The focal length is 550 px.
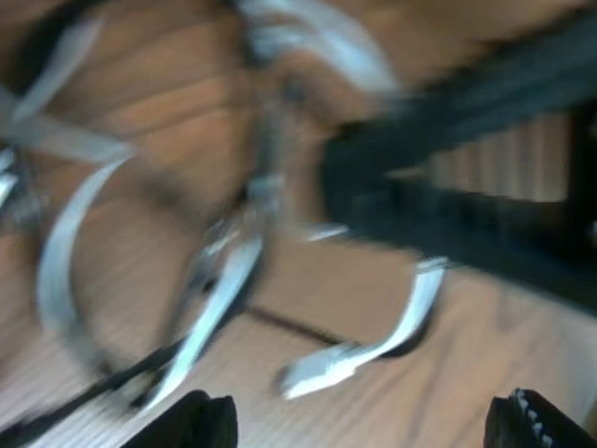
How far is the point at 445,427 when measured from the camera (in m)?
0.34

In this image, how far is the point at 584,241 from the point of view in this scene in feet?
0.34

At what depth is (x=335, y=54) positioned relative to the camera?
31.4 centimetres

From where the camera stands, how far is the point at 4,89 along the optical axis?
0.741 ft

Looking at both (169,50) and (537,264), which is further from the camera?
(169,50)

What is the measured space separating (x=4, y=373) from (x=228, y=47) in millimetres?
174

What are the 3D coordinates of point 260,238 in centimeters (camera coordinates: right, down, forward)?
(-1.8, 0.7, 27.9)

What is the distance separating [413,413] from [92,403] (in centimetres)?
18.3

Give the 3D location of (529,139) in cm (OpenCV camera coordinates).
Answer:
(4.4, -1.6, 10.0)

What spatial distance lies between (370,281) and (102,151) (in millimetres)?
157

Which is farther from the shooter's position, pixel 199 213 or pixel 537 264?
pixel 199 213

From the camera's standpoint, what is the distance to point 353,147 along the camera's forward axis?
0.11m

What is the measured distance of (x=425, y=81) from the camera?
348 millimetres

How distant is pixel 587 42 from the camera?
0.08 metres

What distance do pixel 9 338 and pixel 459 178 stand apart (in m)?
0.19

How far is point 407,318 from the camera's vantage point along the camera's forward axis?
327mm

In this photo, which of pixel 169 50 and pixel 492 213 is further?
pixel 169 50

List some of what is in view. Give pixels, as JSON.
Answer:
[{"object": "cables", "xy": [49, 254]}]
